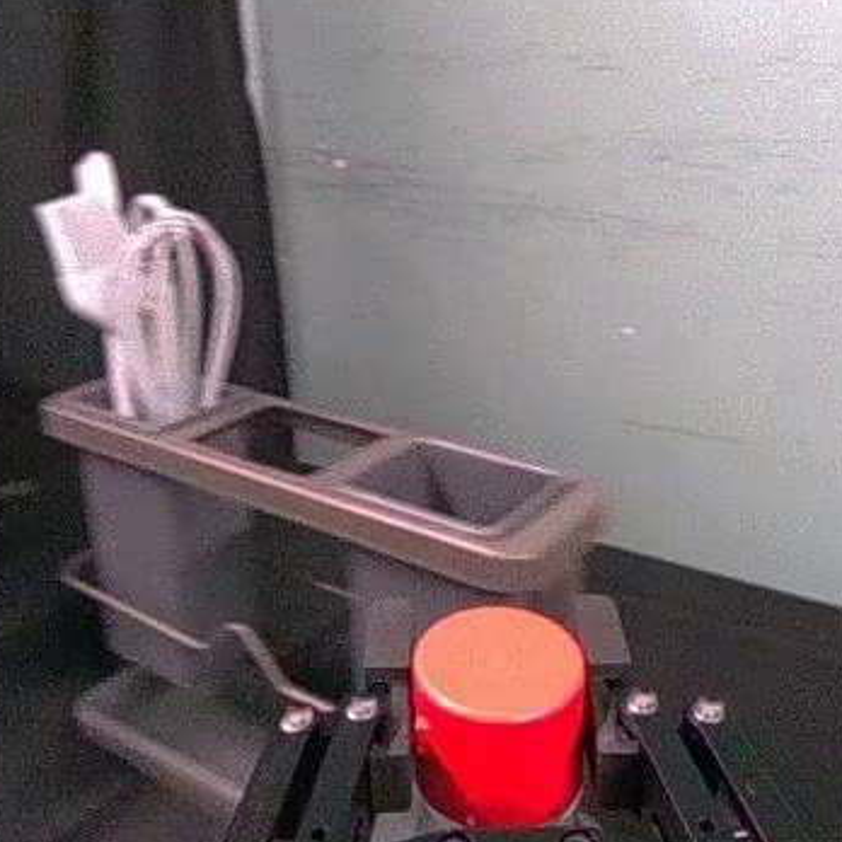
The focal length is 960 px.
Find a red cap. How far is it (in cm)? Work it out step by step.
Pixel: (502, 673)
Edges: (414, 717), (584, 717)
Apparent span = 584 - 414 = 170 px
Real span ~ 2.5 cm
Distance = focal length * real span / apparent span = 960 * 2.5 / 170 = 14.1 cm
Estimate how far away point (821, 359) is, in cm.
78.2
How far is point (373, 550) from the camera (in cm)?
30.9
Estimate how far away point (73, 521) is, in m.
0.633
